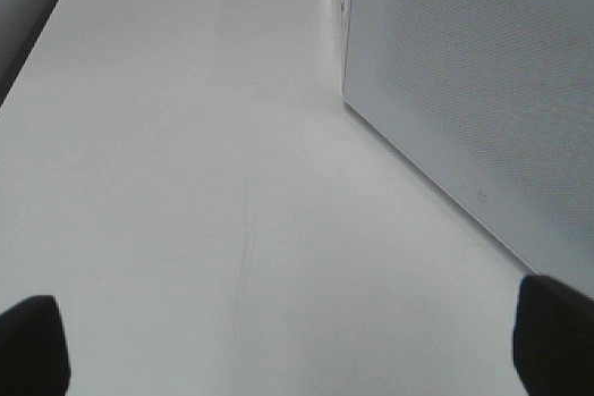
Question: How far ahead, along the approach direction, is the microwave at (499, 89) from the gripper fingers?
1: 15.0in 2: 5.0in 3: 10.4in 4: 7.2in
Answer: 3

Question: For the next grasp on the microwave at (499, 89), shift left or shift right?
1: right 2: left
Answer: 1

